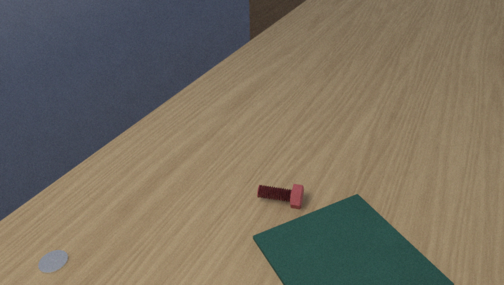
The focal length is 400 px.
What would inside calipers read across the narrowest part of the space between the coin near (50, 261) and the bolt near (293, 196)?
15.7 cm
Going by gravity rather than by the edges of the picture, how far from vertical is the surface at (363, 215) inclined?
90 degrees
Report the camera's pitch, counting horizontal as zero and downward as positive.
35 degrees
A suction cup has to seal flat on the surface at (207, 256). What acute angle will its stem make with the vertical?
0 degrees
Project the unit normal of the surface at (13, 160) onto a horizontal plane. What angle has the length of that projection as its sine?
90 degrees
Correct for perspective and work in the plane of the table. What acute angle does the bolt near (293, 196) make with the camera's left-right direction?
14 degrees
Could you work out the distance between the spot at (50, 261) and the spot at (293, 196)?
19.6 cm
